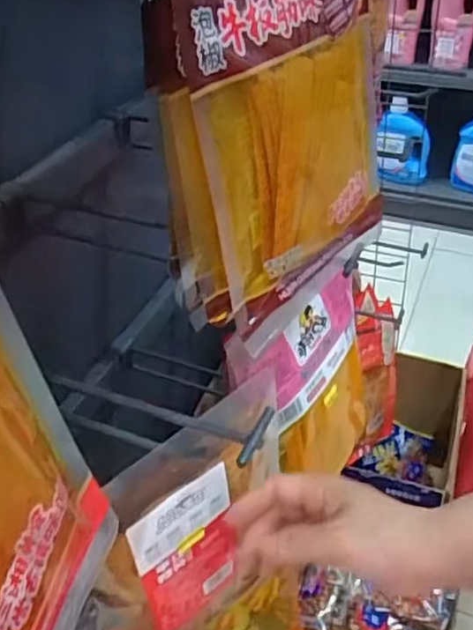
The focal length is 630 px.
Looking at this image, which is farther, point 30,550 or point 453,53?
point 453,53

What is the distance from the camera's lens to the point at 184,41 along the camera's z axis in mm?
295

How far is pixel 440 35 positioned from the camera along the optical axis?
1.80 m

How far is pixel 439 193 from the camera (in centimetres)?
199.6

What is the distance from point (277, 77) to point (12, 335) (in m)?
0.20

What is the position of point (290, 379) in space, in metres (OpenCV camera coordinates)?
(0.044, 0.051, 0.515)

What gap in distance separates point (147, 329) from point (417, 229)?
139.5 cm

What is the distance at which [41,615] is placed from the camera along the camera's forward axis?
0.25m

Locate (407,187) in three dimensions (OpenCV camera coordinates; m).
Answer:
(0.547, -0.411, 1.981)

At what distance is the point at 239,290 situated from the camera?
1.240 feet

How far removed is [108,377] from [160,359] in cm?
7.2

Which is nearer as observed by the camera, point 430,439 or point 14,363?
point 14,363

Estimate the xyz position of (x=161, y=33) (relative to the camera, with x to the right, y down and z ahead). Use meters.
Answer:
(-0.036, -0.137, 0.298)

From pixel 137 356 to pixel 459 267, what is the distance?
145.8 centimetres

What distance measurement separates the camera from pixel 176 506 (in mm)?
418

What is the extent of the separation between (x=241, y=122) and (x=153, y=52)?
5.9 cm

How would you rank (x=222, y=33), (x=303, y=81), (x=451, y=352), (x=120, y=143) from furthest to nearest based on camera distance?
(x=451, y=352) → (x=120, y=143) → (x=303, y=81) → (x=222, y=33)

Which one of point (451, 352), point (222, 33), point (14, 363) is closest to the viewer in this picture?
point (14, 363)

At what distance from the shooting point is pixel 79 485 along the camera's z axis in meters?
0.28

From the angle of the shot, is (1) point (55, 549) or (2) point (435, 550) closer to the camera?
(1) point (55, 549)

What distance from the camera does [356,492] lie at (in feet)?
1.34

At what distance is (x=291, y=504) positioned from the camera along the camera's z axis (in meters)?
0.43

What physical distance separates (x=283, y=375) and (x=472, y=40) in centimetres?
166.3
